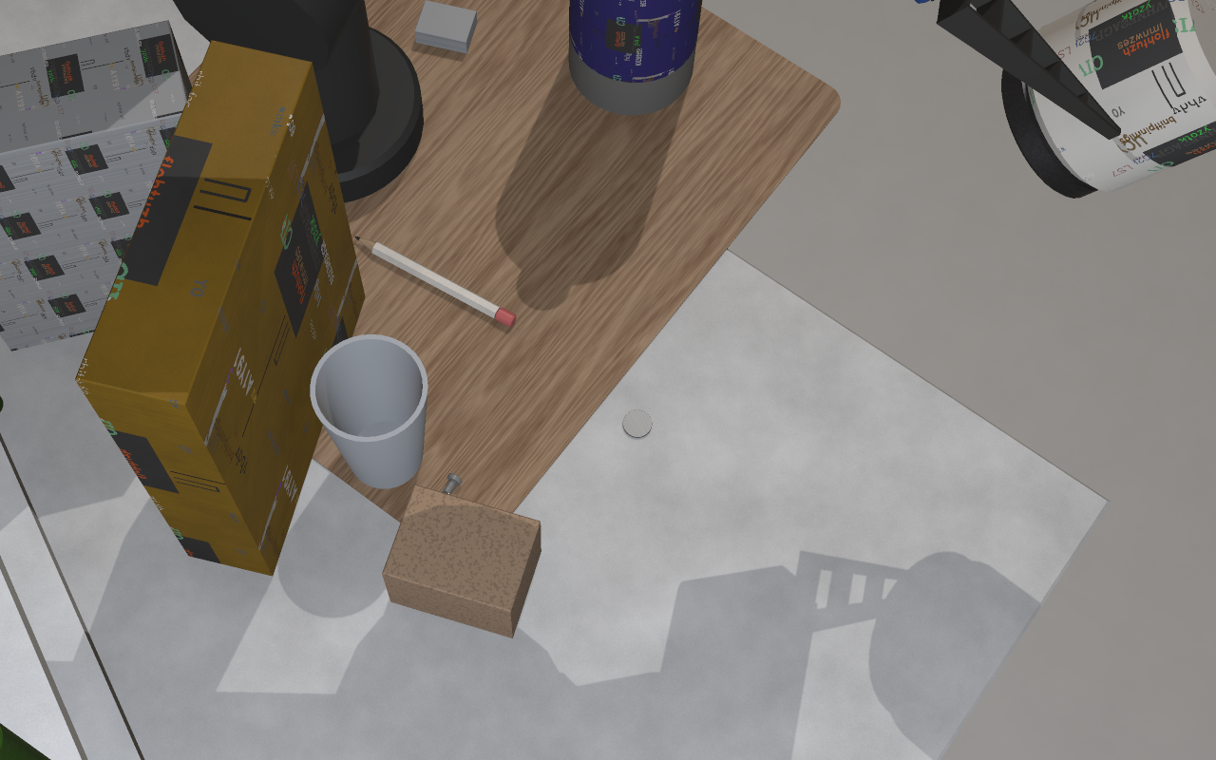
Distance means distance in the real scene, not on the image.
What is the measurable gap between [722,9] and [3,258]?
1.300 metres

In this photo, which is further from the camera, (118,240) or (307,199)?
(118,240)

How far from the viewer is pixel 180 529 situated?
97.6 cm

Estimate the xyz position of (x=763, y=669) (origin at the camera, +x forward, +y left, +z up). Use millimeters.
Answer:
(1011, -93, -174)

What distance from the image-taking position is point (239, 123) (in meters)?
0.840

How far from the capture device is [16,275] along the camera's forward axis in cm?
99.8

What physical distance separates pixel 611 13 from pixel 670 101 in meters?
0.116

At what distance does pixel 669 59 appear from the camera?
3.654 feet

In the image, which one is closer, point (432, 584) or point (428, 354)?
point (432, 584)

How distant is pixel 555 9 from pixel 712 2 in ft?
3.146

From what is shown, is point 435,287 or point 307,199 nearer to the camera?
point 307,199

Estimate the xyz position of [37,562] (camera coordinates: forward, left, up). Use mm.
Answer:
(1007, 342, -110)

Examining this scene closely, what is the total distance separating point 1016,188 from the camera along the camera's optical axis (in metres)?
2.022

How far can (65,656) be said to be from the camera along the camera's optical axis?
0.984m

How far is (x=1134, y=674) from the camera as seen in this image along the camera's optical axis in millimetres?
1785

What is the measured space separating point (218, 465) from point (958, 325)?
1.252 meters

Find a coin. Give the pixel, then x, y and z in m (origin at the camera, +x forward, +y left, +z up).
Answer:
[636,424], at (1.071, -0.018, -0.028)

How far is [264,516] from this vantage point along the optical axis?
0.970m

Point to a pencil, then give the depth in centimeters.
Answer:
(440, 281), 109.9 centimeters
